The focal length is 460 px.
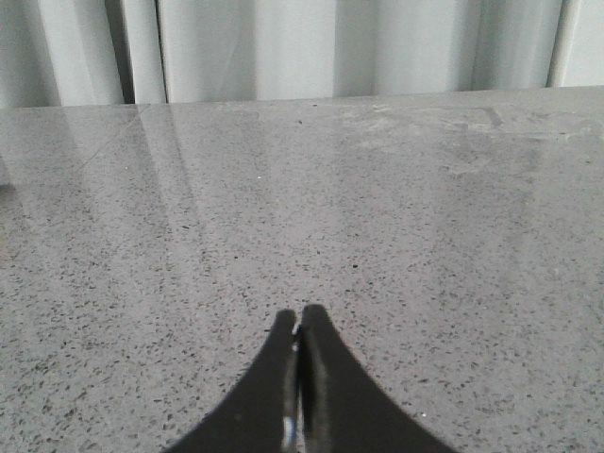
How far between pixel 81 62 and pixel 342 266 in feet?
1.697

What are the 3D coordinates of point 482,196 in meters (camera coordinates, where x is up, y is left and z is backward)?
(0.014, -0.140, -0.357)

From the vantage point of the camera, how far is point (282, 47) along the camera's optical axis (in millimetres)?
618

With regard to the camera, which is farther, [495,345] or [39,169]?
[39,169]

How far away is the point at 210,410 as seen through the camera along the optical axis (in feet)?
0.626

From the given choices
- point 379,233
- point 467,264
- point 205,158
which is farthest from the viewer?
point 205,158

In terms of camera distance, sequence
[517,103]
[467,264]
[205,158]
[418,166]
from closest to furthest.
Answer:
[467,264]
[418,166]
[205,158]
[517,103]

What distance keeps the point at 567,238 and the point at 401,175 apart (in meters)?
0.139

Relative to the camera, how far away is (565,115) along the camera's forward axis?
1.733 ft

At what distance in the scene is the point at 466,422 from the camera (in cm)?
18.1

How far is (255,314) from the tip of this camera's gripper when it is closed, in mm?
130

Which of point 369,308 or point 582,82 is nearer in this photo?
point 369,308

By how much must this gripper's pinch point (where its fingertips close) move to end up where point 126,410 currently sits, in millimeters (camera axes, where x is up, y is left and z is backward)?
(-48, 74, -76)

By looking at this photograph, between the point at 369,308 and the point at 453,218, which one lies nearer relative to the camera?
the point at 369,308

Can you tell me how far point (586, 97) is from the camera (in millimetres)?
592

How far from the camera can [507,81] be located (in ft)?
2.129

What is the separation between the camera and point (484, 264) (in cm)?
27.5

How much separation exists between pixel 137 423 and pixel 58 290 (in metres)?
0.117

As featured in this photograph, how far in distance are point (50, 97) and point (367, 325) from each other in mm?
637

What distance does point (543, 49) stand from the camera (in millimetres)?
625

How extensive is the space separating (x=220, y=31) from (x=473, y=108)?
336mm

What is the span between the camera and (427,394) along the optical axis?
19.4cm

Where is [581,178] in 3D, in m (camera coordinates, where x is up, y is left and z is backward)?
(0.030, -0.228, -0.378)

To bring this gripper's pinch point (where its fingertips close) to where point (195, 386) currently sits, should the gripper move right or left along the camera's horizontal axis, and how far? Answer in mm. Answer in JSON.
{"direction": "left", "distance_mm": 48}

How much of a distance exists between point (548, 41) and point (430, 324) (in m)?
0.552

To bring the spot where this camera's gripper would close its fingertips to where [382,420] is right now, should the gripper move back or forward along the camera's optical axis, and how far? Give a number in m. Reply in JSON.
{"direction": "back", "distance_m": 0.049}

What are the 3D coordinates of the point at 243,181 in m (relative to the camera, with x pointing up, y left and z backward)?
(0.029, 0.047, -0.399)
